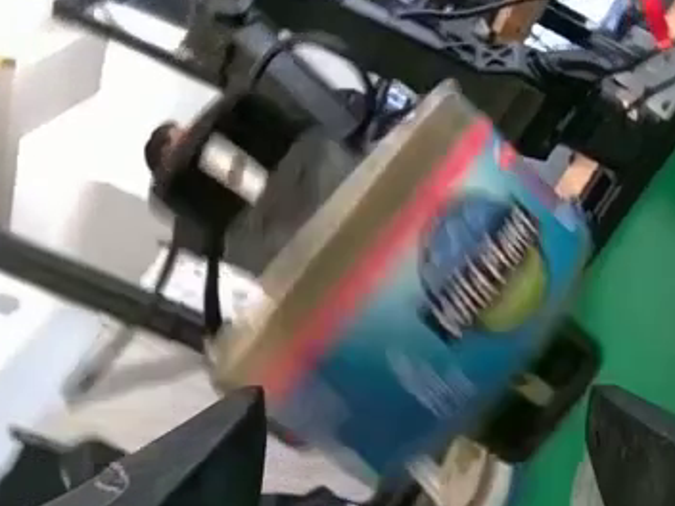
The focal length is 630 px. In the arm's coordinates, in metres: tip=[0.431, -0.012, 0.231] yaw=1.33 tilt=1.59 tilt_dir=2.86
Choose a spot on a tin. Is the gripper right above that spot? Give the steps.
Tin: at (432, 286)
Where the gripper would land: (442, 417)
Offset right in the image ≈ 0.018 m
Offset up in the image ≈ 0.006 m
Image right, in the arm's axes = (cos(yaw), sin(yaw)) = (cos(1.33), sin(1.33)) = (0.238, 0.971)
Image up, in the arm's axes = (-sin(yaw), cos(yaw)) = (-0.971, 0.238)
Move = offset right × image right + offset up × image up = 0.018 × (0.238, 0.971) + 0.006 × (-0.971, 0.238) = (-0.002, 0.019) m
Target = tip + move = (0.431, -0.012) + (-0.002, 0.019) = (0.429, 0.007) m
Length of the move = √((-0.002)² + 0.019²) = 0.019 m
Lined up (within 0.02 m)? 0.019 < 0.02, so yes
